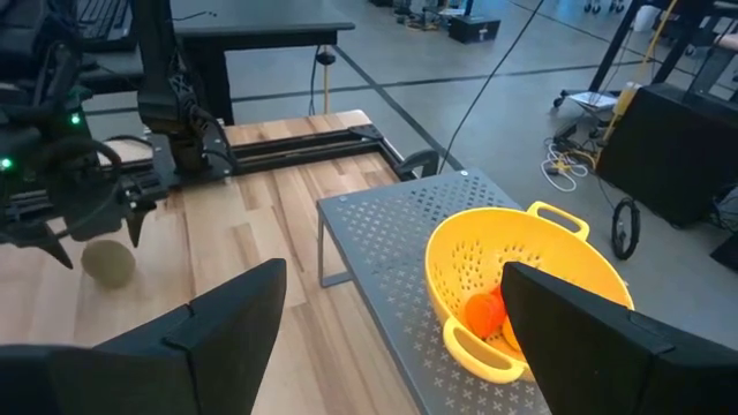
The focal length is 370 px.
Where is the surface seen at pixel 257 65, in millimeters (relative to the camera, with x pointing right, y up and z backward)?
(-976, 1313, -3338)

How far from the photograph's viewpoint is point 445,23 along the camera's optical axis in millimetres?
4639

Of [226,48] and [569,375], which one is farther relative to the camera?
[226,48]

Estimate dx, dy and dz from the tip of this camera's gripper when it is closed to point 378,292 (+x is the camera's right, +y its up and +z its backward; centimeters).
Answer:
(0.1, -5.6, -23.4)

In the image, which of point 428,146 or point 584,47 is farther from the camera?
point 584,47

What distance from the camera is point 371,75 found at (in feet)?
11.150

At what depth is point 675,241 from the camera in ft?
6.574

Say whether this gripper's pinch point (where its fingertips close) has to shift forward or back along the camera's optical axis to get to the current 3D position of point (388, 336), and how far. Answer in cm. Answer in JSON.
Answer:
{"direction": "forward", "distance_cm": 20.0}

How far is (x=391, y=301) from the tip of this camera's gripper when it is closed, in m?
0.237

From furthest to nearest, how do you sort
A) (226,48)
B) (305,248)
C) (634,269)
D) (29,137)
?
(634,269) > (226,48) > (305,248) > (29,137)

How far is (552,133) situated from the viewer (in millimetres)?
2850

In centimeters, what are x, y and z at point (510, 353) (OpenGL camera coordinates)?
(11.3, -11.2, -29.2)

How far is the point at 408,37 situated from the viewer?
170.93 inches

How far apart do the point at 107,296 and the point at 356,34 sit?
14.317ft

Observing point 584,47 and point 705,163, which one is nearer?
point 705,163

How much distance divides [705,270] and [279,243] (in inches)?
89.14

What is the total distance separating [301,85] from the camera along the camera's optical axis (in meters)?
3.101

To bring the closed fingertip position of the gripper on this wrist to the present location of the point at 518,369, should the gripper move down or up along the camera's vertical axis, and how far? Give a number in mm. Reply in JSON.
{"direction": "down", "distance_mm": 73}

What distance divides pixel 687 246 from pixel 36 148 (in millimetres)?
2634

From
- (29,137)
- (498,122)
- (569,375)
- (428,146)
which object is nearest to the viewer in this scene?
(569,375)

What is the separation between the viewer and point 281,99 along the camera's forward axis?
2.891 m

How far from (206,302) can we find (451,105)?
3.203 meters

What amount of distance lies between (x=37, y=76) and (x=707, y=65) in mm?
2865

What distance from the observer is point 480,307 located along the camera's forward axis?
30.3 centimetres

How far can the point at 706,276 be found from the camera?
6.009 ft

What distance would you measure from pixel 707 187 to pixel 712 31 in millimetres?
1353

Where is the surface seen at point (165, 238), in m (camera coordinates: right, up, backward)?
(-0.307, -0.041, -0.567)
